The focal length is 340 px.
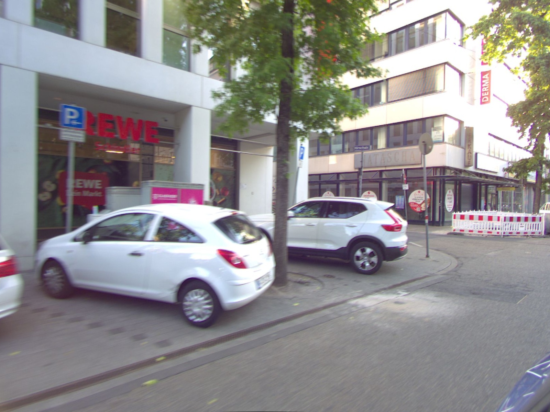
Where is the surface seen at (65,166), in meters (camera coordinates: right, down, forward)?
(-6.34, -1.16, 10.11)

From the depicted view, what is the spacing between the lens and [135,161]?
1153 centimetres

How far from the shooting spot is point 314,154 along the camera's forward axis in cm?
2875

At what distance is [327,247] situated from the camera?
7940 millimetres

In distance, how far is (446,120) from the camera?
21.0 meters

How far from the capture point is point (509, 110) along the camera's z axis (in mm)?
18335

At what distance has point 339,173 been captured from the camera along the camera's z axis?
27.1m

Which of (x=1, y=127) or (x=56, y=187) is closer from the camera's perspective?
(x=1, y=127)

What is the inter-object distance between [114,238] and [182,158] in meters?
4.72

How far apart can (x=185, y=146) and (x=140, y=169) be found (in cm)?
330

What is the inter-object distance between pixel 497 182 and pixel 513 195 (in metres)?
9.14

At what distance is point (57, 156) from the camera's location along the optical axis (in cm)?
997

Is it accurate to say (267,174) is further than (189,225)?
Yes

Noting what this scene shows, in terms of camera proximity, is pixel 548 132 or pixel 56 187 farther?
pixel 548 132

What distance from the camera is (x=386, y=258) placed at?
7716 mm

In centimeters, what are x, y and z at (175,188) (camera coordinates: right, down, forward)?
(-232, -39, 788)

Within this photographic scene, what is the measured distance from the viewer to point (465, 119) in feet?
74.7

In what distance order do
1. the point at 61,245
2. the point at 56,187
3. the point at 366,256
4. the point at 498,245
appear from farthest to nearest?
the point at 498,245, the point at 56,187, the point at 366,256, the point at 61,245

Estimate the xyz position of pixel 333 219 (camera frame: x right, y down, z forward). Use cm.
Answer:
(135, 30, 799)

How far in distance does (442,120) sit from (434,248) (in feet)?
42.0

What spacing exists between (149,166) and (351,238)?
7.68 metres

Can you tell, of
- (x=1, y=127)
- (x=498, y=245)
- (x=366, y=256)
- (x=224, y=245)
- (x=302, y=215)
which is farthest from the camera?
(x=498, y=245)

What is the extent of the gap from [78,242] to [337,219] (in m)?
5.29
